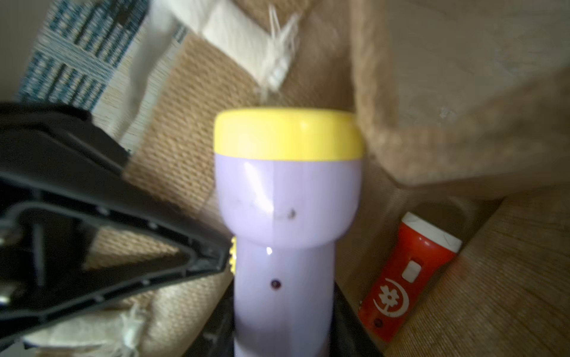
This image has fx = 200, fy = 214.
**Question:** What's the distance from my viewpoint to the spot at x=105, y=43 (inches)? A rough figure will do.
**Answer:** 14in

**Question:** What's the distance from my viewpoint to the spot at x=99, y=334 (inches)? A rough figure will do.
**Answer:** 3in

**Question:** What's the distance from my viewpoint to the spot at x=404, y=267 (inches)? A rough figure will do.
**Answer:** 7in

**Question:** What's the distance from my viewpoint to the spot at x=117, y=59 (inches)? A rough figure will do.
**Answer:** 15in

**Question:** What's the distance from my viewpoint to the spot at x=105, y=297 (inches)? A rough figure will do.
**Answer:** 3in

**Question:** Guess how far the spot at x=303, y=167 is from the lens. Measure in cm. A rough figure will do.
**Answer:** 6cm

